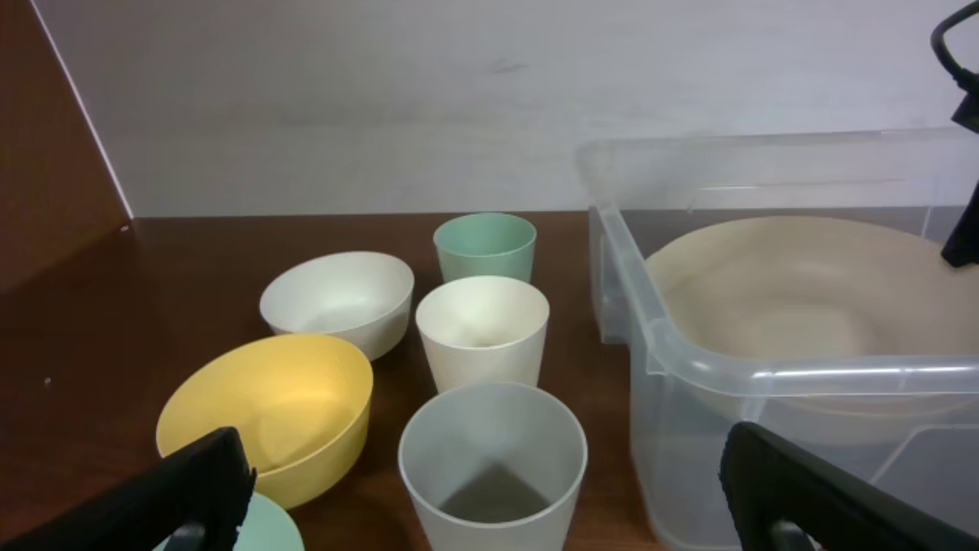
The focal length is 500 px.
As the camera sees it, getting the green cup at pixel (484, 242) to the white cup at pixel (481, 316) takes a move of 0.1 centimetres to the left, 5.4 centimetres down and 7.9 centimetres back.
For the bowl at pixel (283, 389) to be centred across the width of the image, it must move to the right.
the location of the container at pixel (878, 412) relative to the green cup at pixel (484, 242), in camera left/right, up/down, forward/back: 14.9 centimetres to the right, 7.8 centimetres down and 22.9 centimetres back
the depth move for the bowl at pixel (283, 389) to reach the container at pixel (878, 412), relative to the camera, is closer
